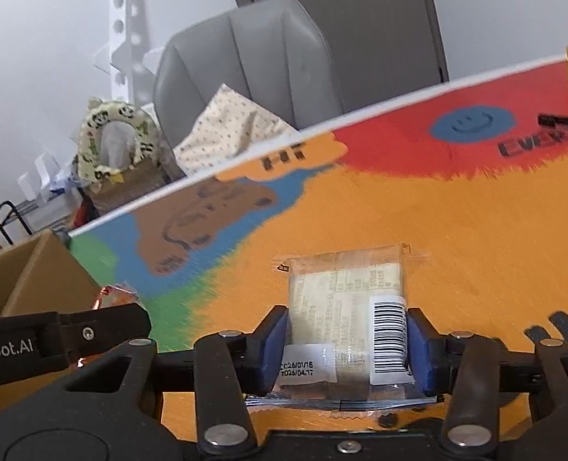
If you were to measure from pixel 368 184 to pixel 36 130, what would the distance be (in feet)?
6.96

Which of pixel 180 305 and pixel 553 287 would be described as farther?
pixel 180 305

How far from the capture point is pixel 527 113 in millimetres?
390

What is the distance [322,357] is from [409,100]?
18.39 inches

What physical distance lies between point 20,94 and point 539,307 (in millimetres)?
2326

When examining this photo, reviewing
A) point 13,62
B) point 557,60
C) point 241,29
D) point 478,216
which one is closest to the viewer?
point 478,216

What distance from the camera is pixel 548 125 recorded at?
1.143 feet

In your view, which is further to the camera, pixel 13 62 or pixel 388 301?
pixel 13 62

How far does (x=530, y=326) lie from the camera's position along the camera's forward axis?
205 millimetres

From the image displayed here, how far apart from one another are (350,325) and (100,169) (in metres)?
1.81

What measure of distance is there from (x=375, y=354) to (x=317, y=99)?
0.92 m

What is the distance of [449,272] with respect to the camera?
0.864 feet

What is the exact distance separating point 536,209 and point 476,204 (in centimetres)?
5.0

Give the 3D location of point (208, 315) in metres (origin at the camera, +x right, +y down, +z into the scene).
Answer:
(-0.060, 0.066, 0.321)

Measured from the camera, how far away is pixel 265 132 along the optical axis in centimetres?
102.0

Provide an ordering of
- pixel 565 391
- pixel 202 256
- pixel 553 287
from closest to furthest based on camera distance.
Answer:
pixel 565 391 → pixel 553 287 → pixel 202 256

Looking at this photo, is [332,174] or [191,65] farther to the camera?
[191,65]

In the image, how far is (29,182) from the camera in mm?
1762

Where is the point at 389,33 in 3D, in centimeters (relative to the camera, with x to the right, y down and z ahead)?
(48.6, -95.5, 180.3)

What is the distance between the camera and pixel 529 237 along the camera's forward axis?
257 mm

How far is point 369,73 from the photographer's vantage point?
1913 millimetres

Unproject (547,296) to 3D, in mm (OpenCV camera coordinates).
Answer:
(158, 42, 215)

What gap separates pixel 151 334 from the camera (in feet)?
1.07
